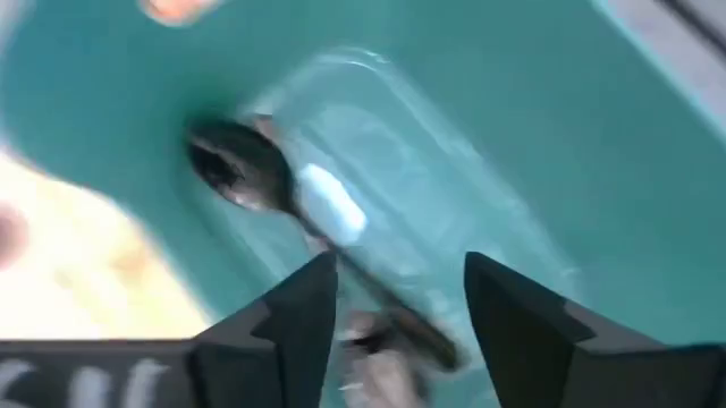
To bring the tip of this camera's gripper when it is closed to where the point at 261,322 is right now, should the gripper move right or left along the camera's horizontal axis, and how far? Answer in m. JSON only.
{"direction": "left", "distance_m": 0.029}

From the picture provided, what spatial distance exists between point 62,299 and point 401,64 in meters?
0.249

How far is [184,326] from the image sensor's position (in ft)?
0.703

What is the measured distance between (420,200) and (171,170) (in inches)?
5.64

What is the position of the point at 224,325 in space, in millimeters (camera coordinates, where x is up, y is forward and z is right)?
(-21, 65, -25)

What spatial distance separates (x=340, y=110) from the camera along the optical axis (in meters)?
0.238

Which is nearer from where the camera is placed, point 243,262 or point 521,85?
point 521,85

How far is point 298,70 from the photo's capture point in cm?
23.1

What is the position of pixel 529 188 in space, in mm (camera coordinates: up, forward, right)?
(11, 221, 98)

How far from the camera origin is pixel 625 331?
0.204ft

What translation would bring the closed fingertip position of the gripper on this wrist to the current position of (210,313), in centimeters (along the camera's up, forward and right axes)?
(-2.3, 3.2, -7.1)

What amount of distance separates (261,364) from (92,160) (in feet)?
0.418

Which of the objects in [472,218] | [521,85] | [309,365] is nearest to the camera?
[309,365]

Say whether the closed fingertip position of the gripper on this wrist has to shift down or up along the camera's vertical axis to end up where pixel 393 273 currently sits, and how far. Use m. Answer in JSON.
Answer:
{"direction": "down", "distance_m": 0.023}

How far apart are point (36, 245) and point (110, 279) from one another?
0.049 meters

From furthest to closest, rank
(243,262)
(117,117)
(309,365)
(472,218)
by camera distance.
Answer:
(472,218), (243,262), (117,117), (309,365)

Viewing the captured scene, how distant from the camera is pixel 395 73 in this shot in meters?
0.242

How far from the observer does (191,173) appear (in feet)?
0.673

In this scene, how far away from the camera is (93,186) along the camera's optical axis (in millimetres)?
133

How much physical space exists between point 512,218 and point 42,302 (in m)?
0.286

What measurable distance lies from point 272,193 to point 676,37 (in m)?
0.314

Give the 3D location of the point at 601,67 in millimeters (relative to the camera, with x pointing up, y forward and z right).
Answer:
(55, 143, 92)

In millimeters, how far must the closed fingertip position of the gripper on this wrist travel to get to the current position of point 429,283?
122

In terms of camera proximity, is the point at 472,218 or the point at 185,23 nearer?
the point at 185,23

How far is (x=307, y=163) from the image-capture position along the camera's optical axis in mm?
230

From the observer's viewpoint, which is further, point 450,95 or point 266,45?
point 450,95

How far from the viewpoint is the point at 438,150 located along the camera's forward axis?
23.9 centimetres
